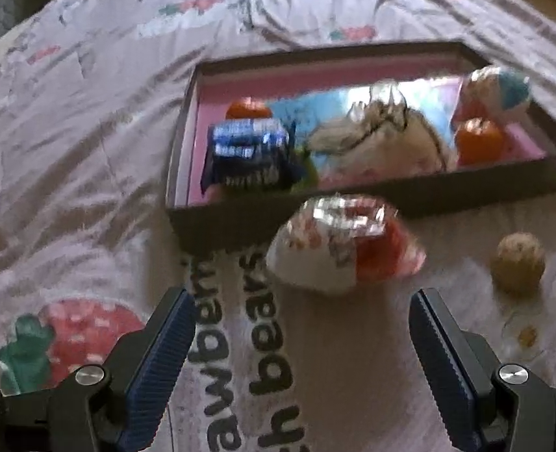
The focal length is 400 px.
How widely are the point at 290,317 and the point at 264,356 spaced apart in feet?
0.09

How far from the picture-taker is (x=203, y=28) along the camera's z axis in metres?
0.52

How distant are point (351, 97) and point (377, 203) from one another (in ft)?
0.65

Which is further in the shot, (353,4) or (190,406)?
(353,4)

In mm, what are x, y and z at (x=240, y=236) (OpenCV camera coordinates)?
(-23, 6, 252)

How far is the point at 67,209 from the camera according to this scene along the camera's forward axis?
0.29 meters

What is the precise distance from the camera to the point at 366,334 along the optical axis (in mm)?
202

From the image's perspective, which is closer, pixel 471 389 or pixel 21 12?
pixel 471 389

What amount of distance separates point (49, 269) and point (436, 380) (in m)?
0.25

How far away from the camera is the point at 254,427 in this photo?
175 millimetres

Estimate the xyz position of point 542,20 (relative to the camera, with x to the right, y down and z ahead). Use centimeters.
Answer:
(40.9, -31.3, 46.3)

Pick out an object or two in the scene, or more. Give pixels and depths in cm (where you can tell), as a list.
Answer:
- tray (464, 189): 24.2 cm
- crinkly clear packet (345, 252)
- blue snack pack (251, 154): 23.7 cm

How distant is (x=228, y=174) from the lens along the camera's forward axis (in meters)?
0.24

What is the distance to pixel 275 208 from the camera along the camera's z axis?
0.24 metres

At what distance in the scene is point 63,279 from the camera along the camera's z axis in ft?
0.79

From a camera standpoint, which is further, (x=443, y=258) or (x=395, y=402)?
(x=443, y=258)

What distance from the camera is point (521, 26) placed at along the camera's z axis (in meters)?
0.49

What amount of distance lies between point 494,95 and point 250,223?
0.21 metres
